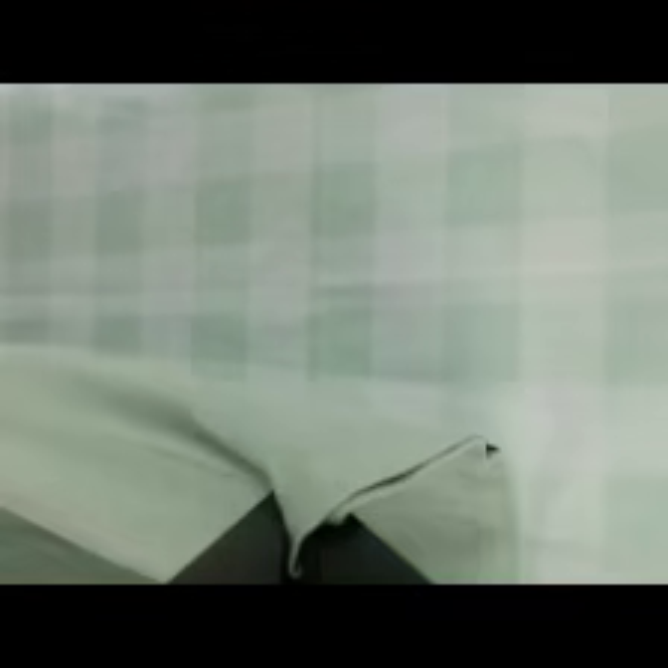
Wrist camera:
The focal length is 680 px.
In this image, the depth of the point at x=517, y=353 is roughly 36.4 cm.
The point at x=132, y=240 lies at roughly 47.3 cm from the camera.
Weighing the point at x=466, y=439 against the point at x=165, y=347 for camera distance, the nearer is the point at x=466, y=439.
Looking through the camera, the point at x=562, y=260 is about 35.8 cm away.
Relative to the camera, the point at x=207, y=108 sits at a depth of 45.3 cm.
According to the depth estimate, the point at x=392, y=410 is 39.1 cm from the camera.
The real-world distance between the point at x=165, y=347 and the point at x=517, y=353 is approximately 22.4 cm.
